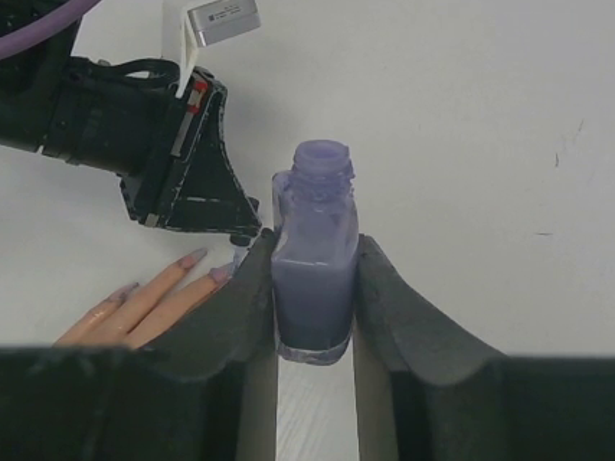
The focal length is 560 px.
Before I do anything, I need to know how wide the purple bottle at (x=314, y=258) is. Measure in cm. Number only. 1.8
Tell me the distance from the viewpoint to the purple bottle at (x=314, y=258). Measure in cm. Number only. 11.7
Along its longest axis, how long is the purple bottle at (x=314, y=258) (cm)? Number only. 5.1
